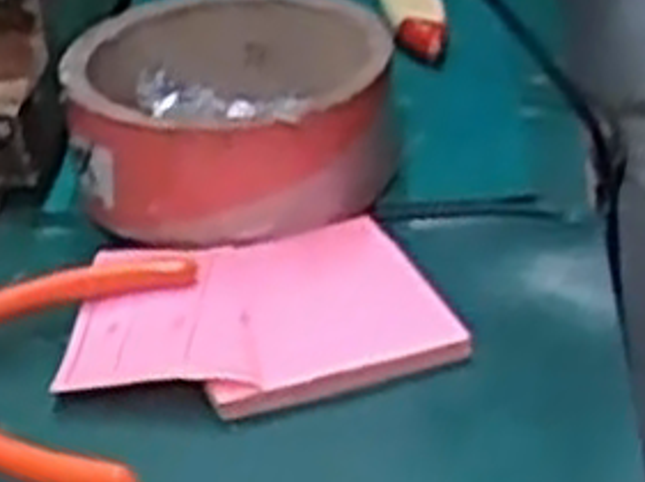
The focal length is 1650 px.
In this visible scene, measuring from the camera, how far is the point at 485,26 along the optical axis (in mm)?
679

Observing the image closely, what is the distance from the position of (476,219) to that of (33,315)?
0.172 m

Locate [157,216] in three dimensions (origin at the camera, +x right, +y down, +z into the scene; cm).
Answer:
(-6.0, -0.9, 59.5)

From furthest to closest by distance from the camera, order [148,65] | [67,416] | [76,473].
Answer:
[148,65] → [67,416] → [76,473]

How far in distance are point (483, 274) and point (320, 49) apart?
5.11 inches

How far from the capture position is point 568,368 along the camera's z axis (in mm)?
530

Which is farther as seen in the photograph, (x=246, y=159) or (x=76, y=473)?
(x=246, y=159)

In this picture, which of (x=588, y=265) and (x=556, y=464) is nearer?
(x=556, y=464)

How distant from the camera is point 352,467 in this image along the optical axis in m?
0.495

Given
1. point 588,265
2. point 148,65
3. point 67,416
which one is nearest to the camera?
point 67,416

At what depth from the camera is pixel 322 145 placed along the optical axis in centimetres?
58.8

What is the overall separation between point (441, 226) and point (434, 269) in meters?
0.031

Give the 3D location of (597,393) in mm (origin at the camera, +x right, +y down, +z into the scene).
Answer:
(86, 48, 522)

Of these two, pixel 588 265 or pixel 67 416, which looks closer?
pixel 67 416

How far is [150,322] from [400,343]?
82mm

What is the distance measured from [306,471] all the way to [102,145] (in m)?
0.157

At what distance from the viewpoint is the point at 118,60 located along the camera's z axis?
657 mm

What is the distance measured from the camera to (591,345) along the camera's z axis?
0.537 m

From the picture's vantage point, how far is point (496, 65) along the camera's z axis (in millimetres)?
683

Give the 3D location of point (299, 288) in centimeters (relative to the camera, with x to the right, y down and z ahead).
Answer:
(-0.8, 1.6, 57.0)

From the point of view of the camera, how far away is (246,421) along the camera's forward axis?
51.7 cm

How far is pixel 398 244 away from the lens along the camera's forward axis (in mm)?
590

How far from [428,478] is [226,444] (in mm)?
63
